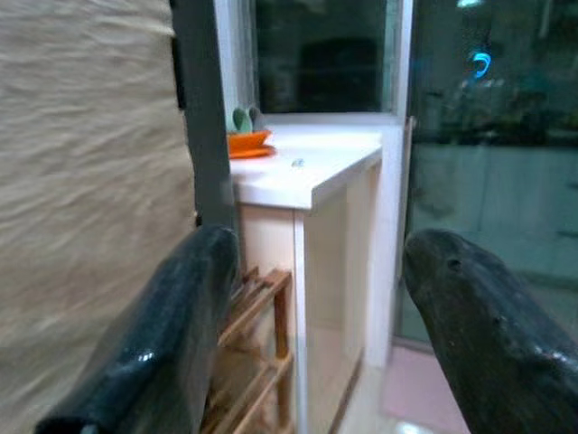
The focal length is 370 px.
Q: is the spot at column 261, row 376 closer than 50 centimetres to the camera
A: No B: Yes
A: A
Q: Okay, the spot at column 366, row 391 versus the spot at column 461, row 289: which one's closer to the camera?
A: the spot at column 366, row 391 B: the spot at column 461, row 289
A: B
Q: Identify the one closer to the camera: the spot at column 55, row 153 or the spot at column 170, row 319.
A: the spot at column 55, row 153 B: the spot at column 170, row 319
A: B
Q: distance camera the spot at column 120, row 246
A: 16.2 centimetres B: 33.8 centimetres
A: B
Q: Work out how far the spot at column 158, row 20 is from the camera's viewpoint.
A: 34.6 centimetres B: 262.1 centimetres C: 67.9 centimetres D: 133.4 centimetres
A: A
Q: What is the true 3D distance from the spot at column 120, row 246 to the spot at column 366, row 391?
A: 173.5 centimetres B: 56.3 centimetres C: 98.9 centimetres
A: C
